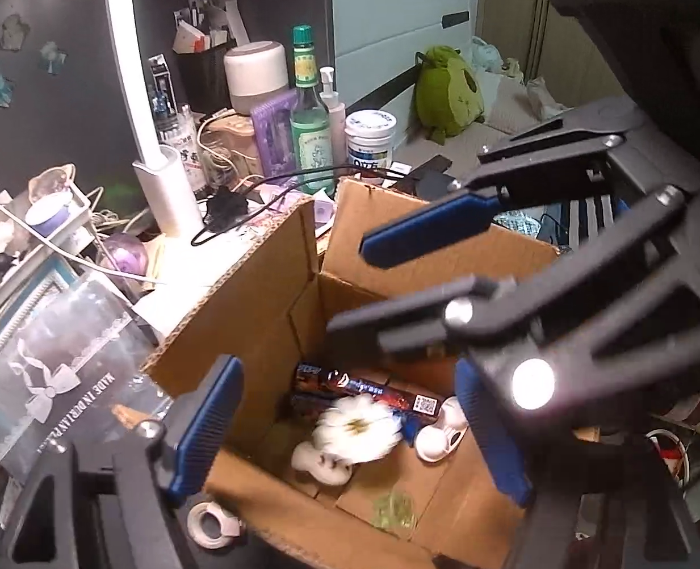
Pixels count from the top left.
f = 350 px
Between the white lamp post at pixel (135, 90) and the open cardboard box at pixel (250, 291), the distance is 270 mm.
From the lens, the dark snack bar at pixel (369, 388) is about 266 mm away.
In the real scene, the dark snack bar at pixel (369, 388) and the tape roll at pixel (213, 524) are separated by 183 mm, point to point.
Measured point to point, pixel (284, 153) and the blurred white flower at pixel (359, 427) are 395 mm apart.
